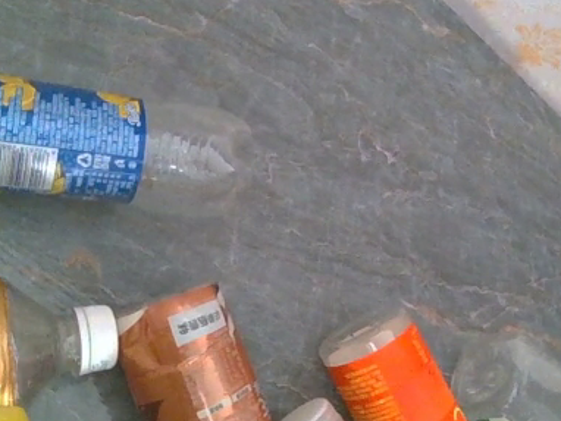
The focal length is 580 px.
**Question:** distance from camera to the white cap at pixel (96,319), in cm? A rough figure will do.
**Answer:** approximately 26 cm

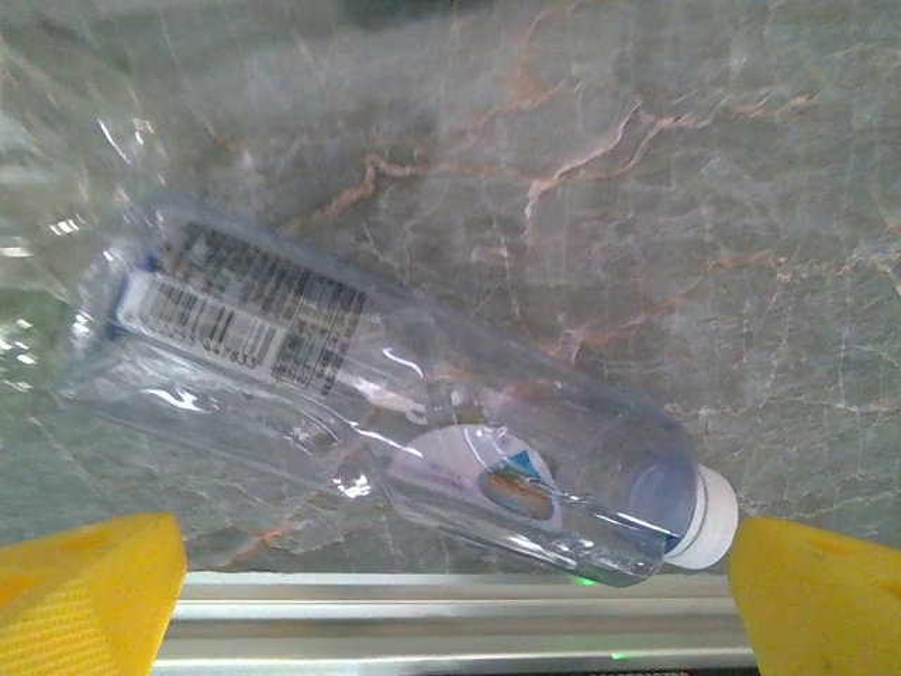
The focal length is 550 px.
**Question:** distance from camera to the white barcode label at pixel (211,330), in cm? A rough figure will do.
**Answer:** approximately 11 cm

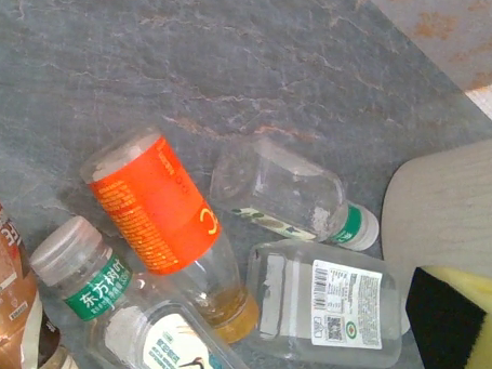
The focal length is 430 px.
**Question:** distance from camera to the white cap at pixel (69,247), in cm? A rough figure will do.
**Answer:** approximately 24 cm

